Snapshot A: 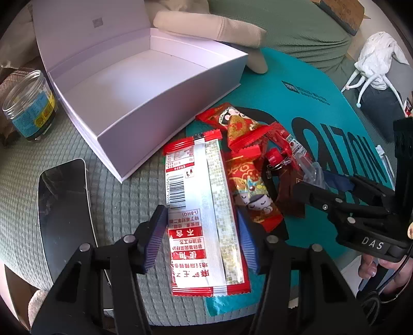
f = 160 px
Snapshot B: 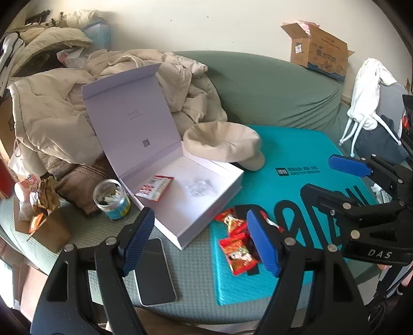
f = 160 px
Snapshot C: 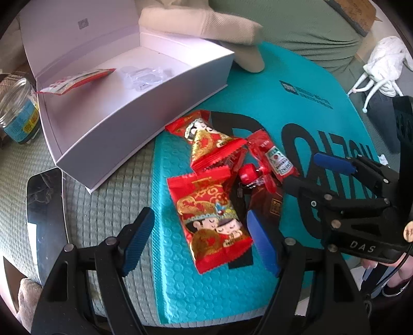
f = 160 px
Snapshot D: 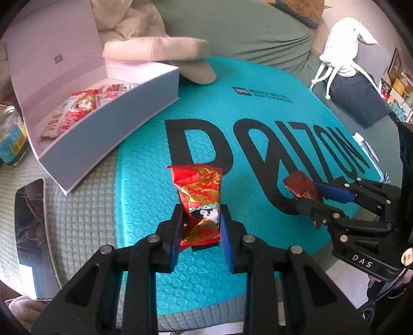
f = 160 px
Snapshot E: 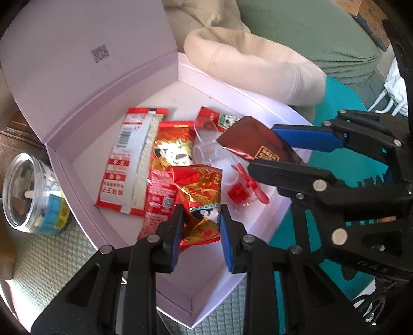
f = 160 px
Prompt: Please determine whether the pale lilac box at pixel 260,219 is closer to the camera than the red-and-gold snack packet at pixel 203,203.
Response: No

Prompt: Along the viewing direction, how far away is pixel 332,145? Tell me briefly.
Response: Pixel 332,145 appears at a camera distance of 8.2cm.

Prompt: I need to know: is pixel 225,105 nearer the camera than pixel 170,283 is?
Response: No

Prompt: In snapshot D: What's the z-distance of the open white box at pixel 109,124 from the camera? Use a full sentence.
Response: From where the picture was taken, the open white box at pixel 109,124 is about 14.6cm away.

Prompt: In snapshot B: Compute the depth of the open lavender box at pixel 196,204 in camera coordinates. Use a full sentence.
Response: The open lavender box at pixel 196,204 has a depth from the camera of 36.9cm.

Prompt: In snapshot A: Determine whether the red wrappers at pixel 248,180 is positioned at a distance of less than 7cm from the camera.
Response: No

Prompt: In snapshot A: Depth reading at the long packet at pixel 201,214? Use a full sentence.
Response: Seen from the camera, the long packet at pixel 201,214 lies at a depth of 11.0cm.

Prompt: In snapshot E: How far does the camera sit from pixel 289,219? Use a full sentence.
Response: Relative to the camera, pixel 289,219 sits at a depth of 15.7cm.

